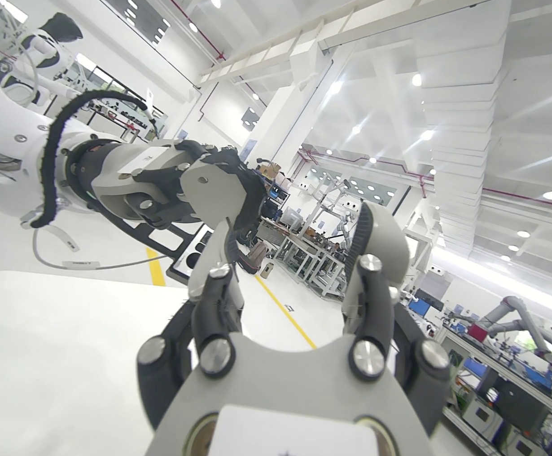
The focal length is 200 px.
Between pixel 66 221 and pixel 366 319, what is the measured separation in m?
2.617

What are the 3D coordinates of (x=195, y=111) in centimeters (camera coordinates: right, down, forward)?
(-266.0, -393.6, 670.8)

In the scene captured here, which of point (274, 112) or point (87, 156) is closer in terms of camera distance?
point (87, 156)

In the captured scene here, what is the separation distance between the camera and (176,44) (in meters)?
6.378

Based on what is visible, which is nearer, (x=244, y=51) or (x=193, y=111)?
(x=244, y=51)

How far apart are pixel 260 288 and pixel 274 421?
2955 mm

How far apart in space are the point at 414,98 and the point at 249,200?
605.9 centimetres

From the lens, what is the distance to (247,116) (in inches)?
282.08

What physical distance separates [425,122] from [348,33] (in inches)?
109.43

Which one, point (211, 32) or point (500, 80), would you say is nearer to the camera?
point (500, 80)

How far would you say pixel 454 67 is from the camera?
3.266 m

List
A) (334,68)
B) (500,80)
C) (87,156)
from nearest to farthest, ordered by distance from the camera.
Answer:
(87,156) < (500,80) < (334,68)

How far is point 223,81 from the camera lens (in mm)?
6745

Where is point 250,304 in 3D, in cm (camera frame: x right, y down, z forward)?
(-27.1, 86.1, 236.4)

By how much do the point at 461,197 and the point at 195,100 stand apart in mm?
9044

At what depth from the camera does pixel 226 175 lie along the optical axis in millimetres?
130

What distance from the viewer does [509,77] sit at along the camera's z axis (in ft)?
9.435

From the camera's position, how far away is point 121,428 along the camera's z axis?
355 mm

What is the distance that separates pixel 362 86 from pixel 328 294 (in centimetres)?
532.7

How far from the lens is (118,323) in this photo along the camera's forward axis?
20.12 inches

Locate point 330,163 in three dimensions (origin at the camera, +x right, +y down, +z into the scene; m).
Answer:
(2.091, -2.464, 7.305)

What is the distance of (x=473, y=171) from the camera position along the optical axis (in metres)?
4.634

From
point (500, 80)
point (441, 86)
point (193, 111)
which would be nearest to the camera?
point (500, 80)
